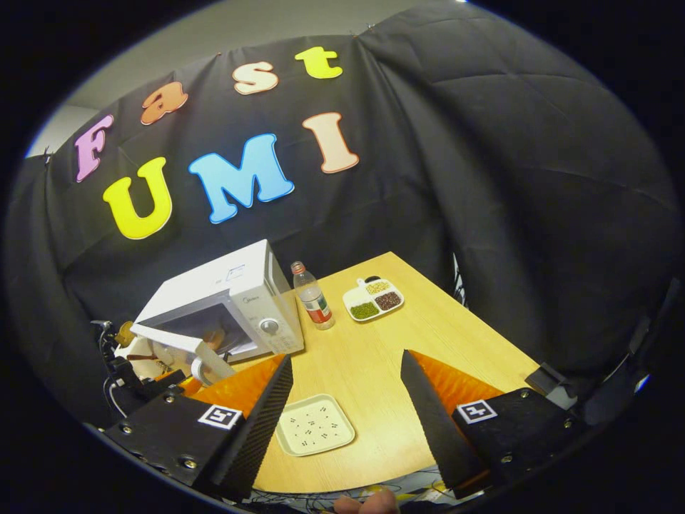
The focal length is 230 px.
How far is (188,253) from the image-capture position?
74.2 centimetres

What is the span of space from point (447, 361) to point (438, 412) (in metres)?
0.392

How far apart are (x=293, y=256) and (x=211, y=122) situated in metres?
0.716

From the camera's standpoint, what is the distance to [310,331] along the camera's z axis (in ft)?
1.930

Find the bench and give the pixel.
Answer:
[398,357]

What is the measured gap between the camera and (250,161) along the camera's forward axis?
2.371 ft

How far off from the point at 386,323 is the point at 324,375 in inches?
8.29

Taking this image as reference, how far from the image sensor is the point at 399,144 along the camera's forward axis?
0.815 metres

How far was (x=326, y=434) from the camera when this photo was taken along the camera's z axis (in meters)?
0.297

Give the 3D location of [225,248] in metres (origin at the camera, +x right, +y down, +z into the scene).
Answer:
(-0.445, -0.041, 0.784)

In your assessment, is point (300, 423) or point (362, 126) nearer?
point (300, 423)

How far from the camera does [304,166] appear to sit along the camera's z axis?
0.784 m

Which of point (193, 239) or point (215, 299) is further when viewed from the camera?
point (193, 239)

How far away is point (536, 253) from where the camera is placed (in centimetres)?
51.7

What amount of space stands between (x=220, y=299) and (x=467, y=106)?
937mm

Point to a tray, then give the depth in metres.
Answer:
(315, 425), 0.322 metres

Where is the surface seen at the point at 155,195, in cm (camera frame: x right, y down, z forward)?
(-72.0, -27.8, 63.1)

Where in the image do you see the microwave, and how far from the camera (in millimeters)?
(220,303), 469 millimeters

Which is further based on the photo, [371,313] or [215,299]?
[371,313]

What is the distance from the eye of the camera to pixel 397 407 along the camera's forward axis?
1.056 feet
